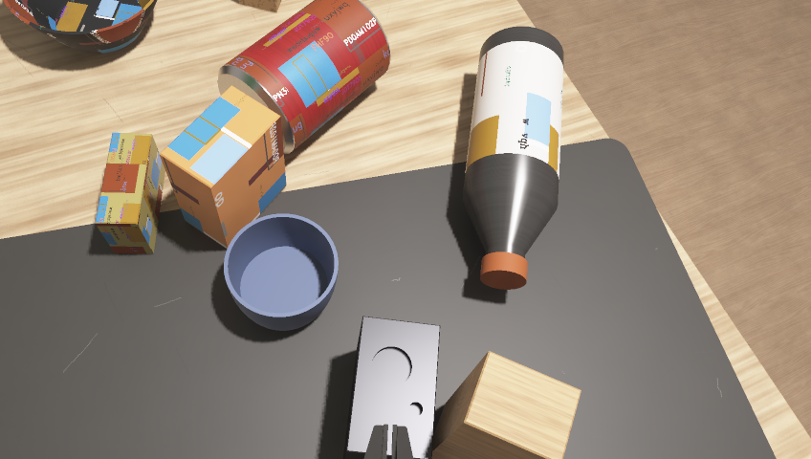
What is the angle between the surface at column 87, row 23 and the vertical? 90 deg
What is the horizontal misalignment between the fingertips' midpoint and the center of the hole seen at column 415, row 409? 0.056 metres
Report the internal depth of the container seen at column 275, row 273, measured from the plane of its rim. 0.037 metres
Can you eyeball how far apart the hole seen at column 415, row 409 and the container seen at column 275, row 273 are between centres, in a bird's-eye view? 0.121 metres
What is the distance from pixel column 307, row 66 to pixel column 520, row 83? 0.148 metres
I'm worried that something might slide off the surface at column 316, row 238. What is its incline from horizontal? 87 deg
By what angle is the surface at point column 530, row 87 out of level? 2 deg
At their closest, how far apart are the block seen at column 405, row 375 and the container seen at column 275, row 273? 0.029 metres
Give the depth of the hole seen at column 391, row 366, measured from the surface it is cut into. 0.004 metres
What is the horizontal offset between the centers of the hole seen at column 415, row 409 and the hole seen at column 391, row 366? 0.026 metres
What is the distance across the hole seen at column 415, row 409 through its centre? 0.007 metres
